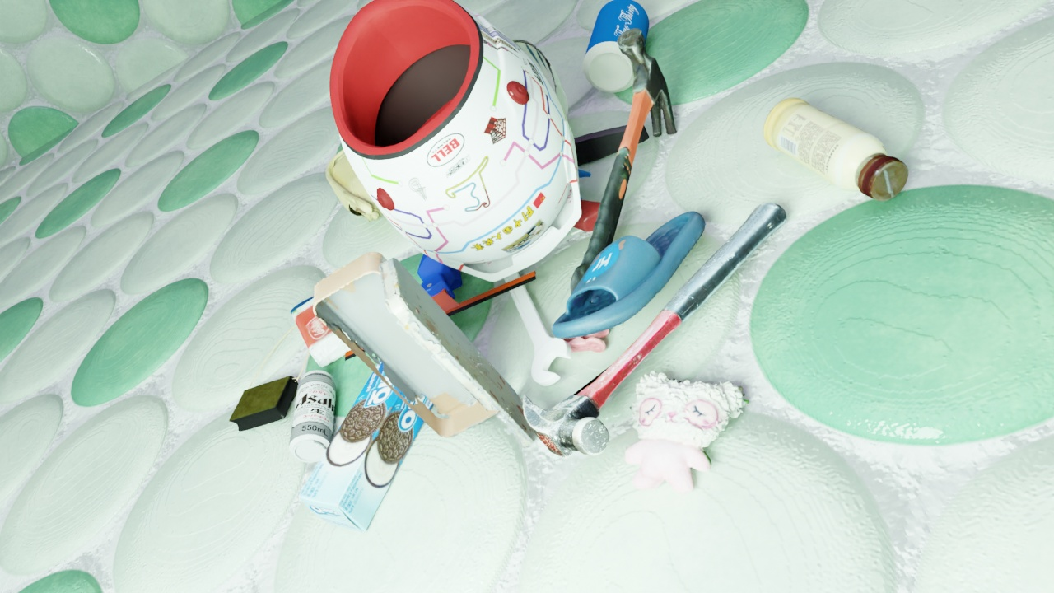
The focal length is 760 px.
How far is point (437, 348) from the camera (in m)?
0.623
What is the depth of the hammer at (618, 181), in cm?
84.2
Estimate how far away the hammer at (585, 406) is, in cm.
68.6
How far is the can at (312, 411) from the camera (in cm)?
84.7
